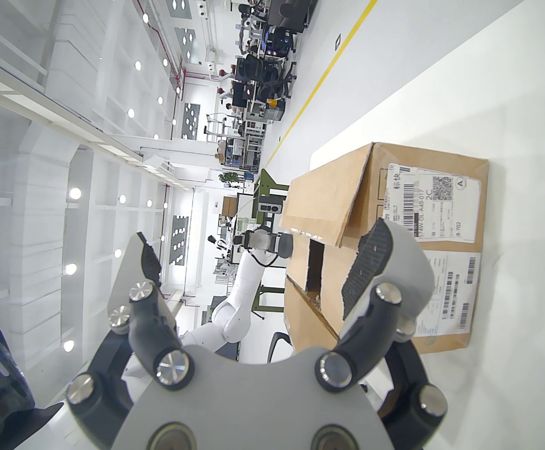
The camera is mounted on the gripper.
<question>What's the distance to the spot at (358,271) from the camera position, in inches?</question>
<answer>It's 4 in away.</answer>
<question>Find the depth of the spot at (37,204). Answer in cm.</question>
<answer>It's roughly 324 cm from the lens.</answer>
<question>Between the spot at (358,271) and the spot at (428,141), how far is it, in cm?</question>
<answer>Looks like 35 cm.</answer>
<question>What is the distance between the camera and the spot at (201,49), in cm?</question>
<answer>It's roughly 559 cm from the lens.</answer>
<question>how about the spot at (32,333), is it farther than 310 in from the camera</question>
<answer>no</answer>
